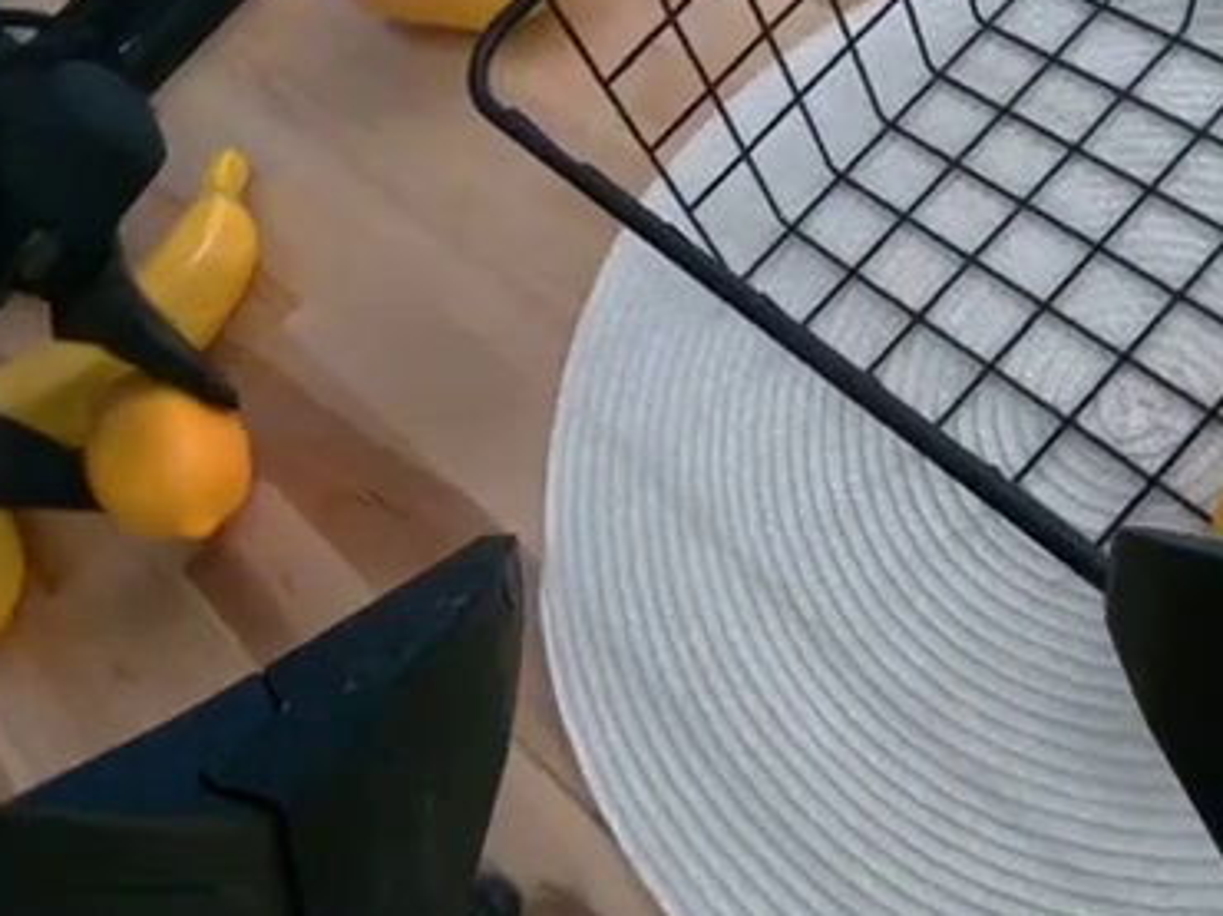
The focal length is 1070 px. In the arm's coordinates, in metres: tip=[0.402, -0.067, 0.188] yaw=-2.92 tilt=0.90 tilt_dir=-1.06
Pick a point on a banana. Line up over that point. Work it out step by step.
Banana: pixel (51, 385)
Spot straight below the gripper: (1016, 800)
Gap right in the picture ≈ -0.326 m
Gap up in the picture ≈ 0.151 m
Picture right, in the arm's axes = (cos(yaw), sin(yaw)) = (cos(-2.92), sin(-2.92)) = (-0.976, -0.220)
Picture up, in the arm's axes = (-sin(yaw), cos(yaw)) = (0.220, -0.976)
Move = gap right · picture right + gap up · picture up = -0.326 · (-0.976, -0.220) + 0.151 · (0.220, -0.976) = (0.351, -0.076) m
Target = tip + move = (0.402, -0.067) + (0.351, -0.076) = (0.753, -0.143) m
Distance to move = √(0.351² + (-0.076)²) = 0.359 m
Lined up to begin with (within 0.02 m)? 0.359 ≥ 0.02, so no
